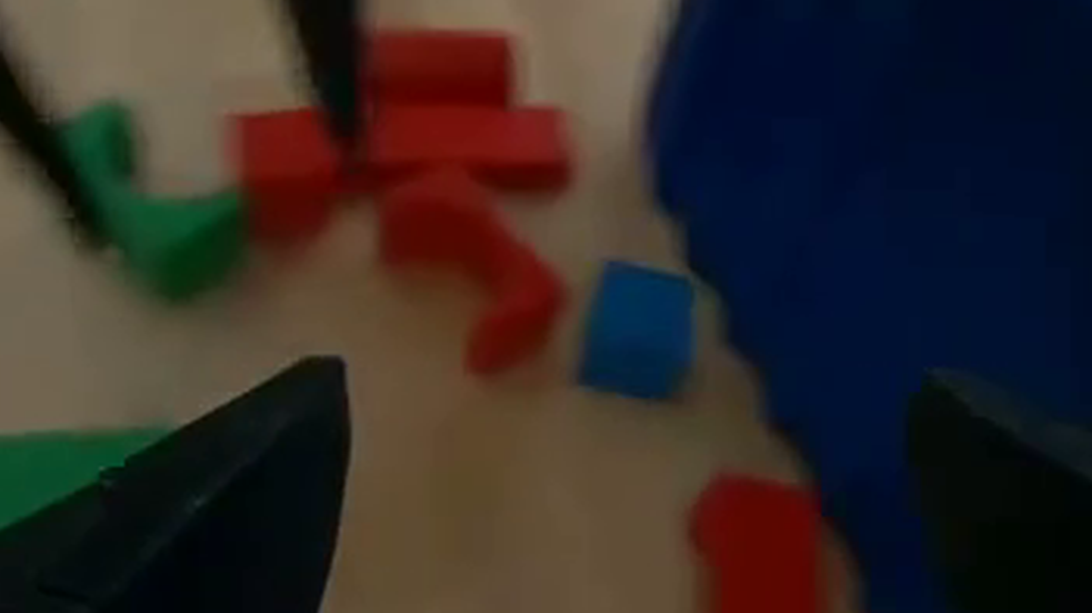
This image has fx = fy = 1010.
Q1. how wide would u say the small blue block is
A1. roughly 3.4 cm

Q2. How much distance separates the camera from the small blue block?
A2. 31.7 cm.

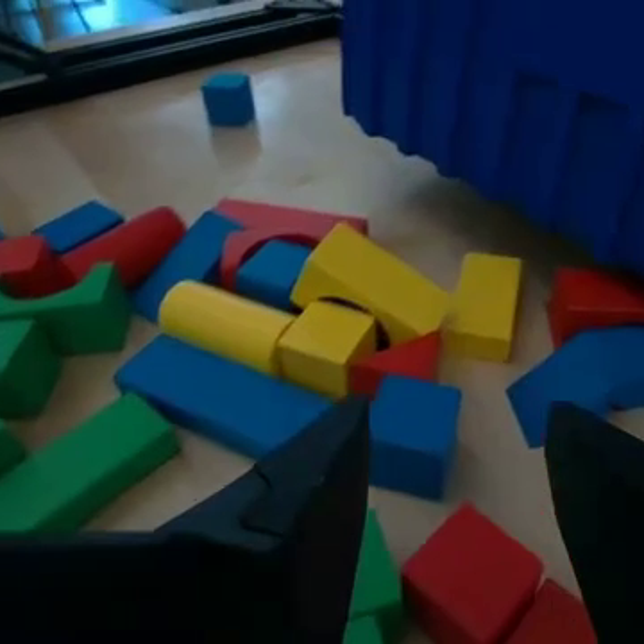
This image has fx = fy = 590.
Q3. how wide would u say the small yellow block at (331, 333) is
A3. roughly 3.2 cm

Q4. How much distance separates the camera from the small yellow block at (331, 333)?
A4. 23.3 cm.

